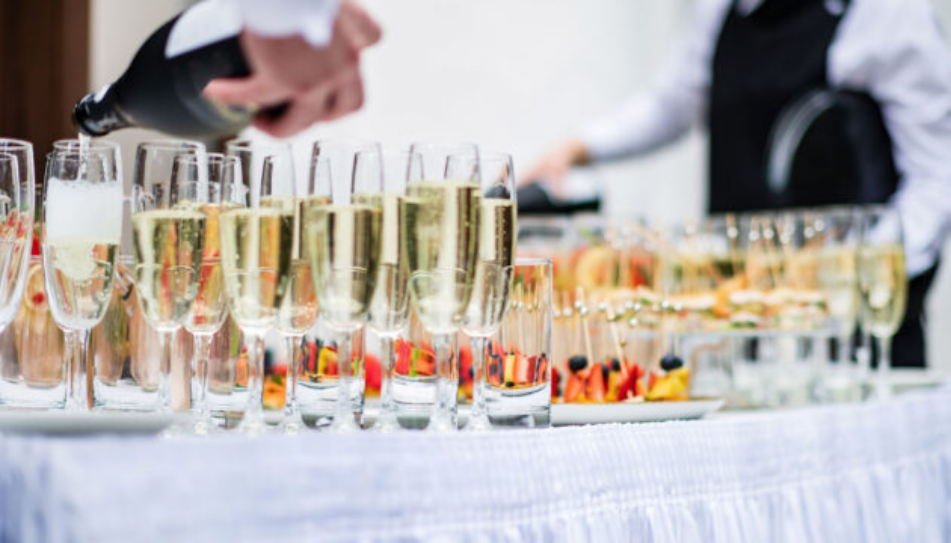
far object the champagne flute at pixel x=443, y=267 vs the white serving plate at pixel x=631, y=411 = The white serving plate
nearer the camera, point x=504, y=412 or point x=249, y=454 = Point x=249, y=454
depth reading for point x=213, y=302 = 1.26 metres
the white serving plate at pixel x=631, y=411 ↔ the champagne flute at pixel x=443, y=267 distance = 0.27 metres
point x=440, y=450 distance to camera = 1.14 metres
